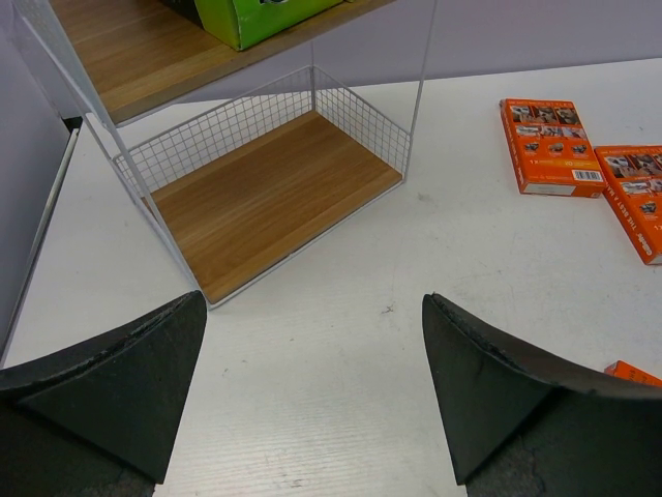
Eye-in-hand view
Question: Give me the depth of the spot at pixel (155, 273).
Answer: 46.7 cm

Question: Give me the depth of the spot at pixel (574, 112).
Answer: 58.3 cm

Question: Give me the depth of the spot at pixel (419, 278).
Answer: 45.8 cm

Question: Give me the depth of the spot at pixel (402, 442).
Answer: 36.1 cm

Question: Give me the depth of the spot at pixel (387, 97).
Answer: 64.5 cm

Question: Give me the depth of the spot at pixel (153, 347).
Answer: 10.5 cm

